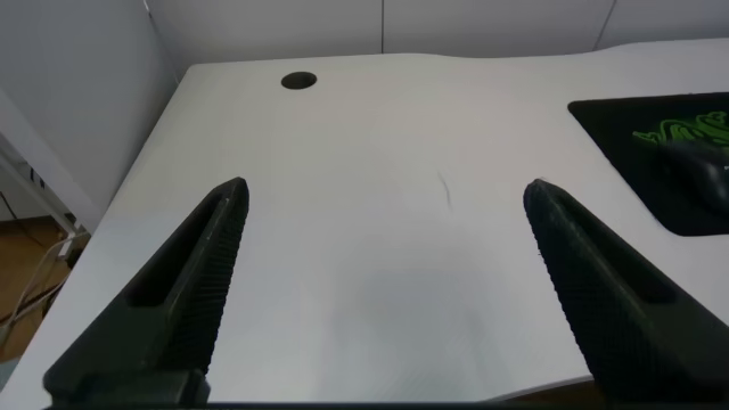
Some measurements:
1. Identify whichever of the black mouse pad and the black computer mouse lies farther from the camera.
the black mouse pad
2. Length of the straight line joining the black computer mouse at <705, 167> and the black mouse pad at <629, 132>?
10.9 cm
